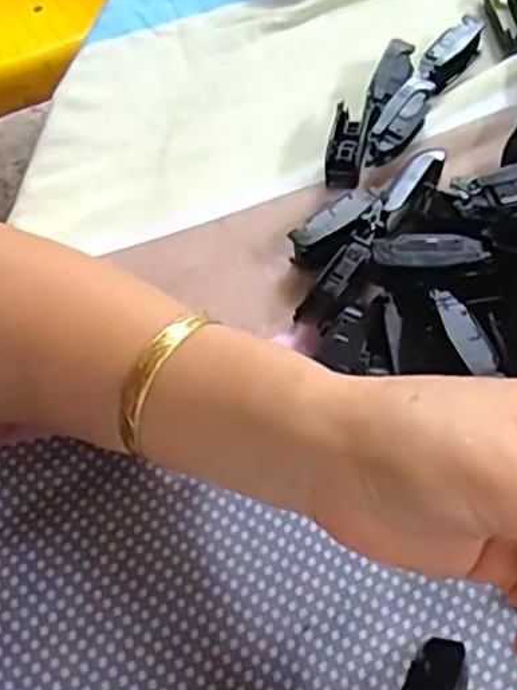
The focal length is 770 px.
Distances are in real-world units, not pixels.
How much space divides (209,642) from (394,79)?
10.80 inches

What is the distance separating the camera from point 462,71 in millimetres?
407

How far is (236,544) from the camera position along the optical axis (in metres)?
0.293

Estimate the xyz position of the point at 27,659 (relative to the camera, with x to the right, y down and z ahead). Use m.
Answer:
(-0.083, 0.113, 0.280)

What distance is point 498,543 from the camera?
0.229 meters

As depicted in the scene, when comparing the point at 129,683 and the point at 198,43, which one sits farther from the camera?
the point at 198,43

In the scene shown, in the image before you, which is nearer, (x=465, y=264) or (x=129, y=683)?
(x=129, y=683)

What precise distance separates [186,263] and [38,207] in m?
0.087

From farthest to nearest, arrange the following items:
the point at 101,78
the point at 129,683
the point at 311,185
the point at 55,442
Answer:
the point at 101,78 > the point at 311,185 > the point at 55,442 > the point at 129,683

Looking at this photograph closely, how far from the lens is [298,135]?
0.392 meters

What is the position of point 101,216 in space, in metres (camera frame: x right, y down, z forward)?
(-0.076, -0.062, 0.372)

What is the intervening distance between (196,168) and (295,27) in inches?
4.35

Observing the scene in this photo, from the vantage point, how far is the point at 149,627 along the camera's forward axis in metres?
0.282

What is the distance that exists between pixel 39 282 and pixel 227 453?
0.112m

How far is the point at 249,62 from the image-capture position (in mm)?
417

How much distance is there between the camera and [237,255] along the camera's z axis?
1.155 ft

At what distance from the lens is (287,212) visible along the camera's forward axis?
14.28 inches

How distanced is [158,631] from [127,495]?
0.052 m

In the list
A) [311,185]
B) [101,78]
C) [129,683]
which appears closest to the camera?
[129,683]

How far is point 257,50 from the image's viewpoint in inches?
16.55

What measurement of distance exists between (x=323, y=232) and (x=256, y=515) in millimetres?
125

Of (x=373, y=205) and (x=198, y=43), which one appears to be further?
(x=198, y=43)

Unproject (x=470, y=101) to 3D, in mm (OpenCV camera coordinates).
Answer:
(108, -124, 391)
